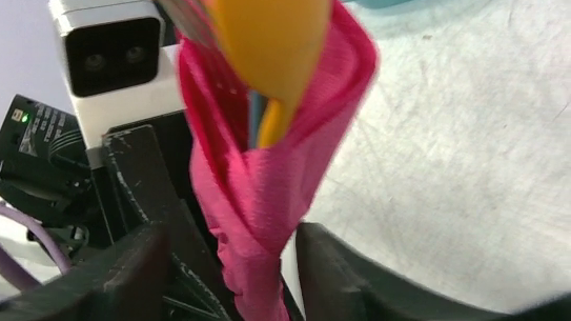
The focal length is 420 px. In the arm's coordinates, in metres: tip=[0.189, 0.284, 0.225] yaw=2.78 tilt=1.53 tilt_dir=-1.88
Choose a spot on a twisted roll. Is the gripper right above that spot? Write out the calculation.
Twisted roll: pixel (268, 216)
Where the gripper would land: (224, 224)
Offset right in the picture ≈ 0.034 m
Offset up in the picture ≈ -0.015 m
Picture right, in the arm's axes = (cos(yaw), sin(yaw)) = (cos(2.78), sin(2.78)) = (-0.935, 0.354)
Picture up, in the arm's axes = (-sin(yaw), cos(yaw)) = (-0.354, -0.935)
Move = offset right × picture right + offset up × picture up = 0.034 × (-0.935, 0.354) + (-0.015) × (-0.354, -0.935) = (-0.026, 0.026) m
Target = tip + move = (0.189, 0.284) + (-0.026, 0.026) = (0.163, 0.310) m
Distance to move = √((-0.026)² + 0.026²) = 0.037 m
Lined up (within 0.02 m)? 0.037 ≥ 0.02, so no
